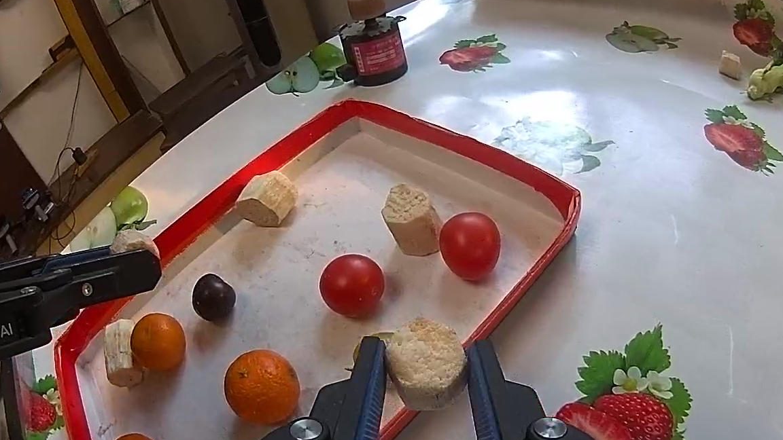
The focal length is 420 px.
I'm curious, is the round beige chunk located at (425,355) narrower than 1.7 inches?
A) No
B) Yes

B

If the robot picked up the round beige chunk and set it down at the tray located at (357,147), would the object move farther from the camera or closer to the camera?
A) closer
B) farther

B

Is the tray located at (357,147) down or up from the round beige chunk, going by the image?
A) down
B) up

B

